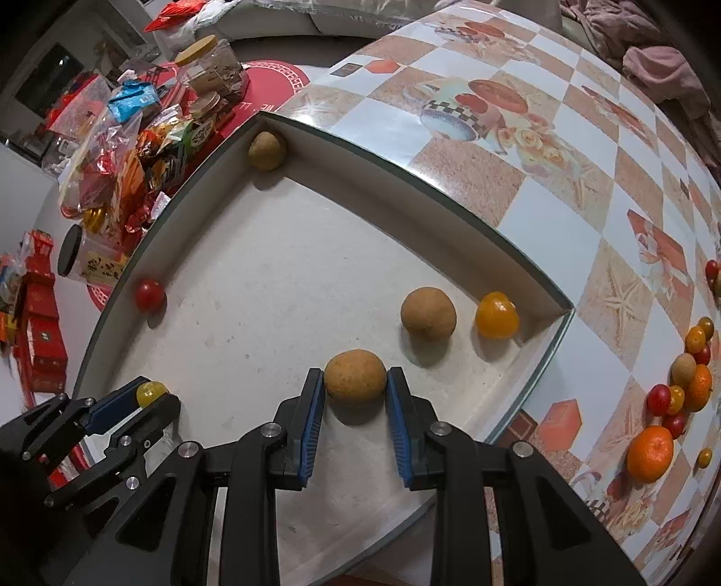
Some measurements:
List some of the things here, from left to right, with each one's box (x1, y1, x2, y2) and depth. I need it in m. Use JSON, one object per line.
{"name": "red round placemat", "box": [87, 60, 310, 311], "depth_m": 0.467}
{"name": "red cherry tomato", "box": [135, 279, 165, 313], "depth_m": 0.145}
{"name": "red snack box", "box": [537, 399, 582, 451], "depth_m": 0.111}

